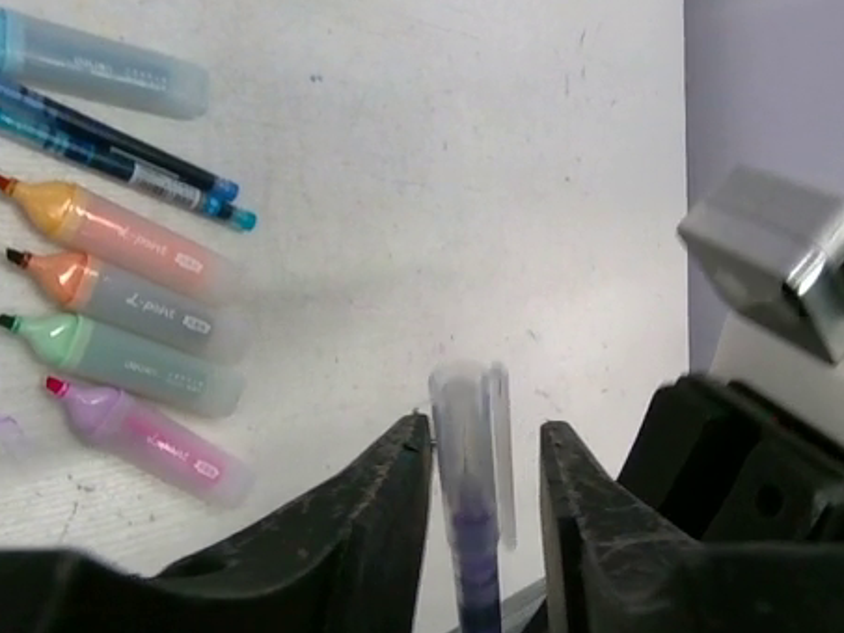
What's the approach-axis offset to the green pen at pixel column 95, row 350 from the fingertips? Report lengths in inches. 4.1in
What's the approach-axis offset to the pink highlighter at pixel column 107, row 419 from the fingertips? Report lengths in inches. 3.3in
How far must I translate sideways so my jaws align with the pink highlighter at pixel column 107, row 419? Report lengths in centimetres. 16.1cm to the left
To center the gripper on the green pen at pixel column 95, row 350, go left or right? left
